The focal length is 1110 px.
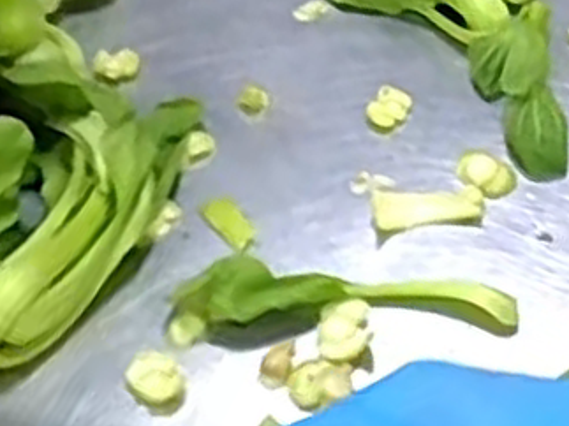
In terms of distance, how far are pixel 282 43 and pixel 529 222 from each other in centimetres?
22.4

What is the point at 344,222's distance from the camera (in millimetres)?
655

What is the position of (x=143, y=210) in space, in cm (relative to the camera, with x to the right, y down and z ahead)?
(-7.5, -0.3, 64.9)

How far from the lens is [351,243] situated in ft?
2.11

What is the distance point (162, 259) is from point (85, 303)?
0.152 ft

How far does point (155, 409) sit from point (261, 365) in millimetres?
54

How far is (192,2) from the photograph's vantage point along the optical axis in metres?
0.81

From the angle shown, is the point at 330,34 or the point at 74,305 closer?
the point at 74,305

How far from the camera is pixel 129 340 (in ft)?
2.00

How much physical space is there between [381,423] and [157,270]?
37.9 cm

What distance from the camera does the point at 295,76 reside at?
744 mm

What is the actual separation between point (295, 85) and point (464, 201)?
0.15 meters

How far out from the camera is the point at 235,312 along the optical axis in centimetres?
59.0

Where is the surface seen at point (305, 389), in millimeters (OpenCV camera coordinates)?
(12, 87, 575)

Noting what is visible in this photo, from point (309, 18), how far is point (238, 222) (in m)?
0.20

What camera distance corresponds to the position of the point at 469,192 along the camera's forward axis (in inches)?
25.75

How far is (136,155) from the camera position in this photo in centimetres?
65.6

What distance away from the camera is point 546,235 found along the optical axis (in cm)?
63.5

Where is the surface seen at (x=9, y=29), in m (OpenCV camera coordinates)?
(-0.151, -0.105, 0.664)

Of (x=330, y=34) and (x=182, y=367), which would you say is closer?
(x=182, y=367)
